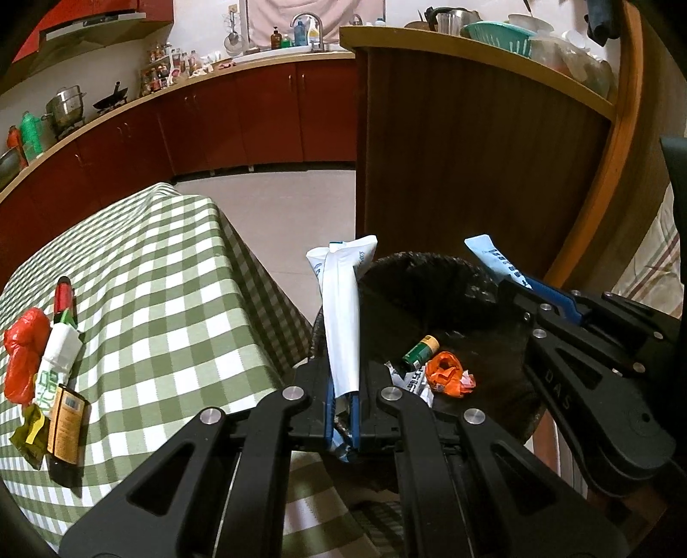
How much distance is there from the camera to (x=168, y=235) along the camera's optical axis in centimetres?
21.0

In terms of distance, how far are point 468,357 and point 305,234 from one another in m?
1.016

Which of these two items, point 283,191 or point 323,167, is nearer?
point 283,191

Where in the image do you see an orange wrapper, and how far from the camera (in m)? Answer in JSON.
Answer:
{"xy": [449, 374], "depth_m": 0.245}

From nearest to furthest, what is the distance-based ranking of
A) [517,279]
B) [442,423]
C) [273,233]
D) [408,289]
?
[442,423] < [517,279] < [408,289] < [273,233]

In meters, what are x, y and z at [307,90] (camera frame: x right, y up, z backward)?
(-0.209, 1.061, -1.222)

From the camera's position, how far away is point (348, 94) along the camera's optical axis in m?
1.243

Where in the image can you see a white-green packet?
(58,361)

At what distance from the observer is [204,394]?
0.115 metres

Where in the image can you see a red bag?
[24,356]

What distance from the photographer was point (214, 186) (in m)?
1.576

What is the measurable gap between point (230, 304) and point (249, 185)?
5.277 feet

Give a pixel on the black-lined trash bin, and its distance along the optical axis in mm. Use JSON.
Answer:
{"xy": [430, 262], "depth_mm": 274}

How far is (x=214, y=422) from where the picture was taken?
0.060 m

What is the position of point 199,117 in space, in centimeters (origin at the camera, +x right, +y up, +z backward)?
(-94.9, 105.0, -130.9)

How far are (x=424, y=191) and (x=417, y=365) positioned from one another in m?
0.357

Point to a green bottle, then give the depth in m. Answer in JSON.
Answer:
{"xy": [420, 352], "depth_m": 0.291}

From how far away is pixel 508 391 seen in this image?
21.3 cm

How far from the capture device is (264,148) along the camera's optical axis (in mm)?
1510

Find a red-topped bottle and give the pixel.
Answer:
(63, 296)

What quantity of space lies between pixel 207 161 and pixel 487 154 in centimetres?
180.2

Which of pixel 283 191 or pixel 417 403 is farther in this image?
pixel 283 191

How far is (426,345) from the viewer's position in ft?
0.973
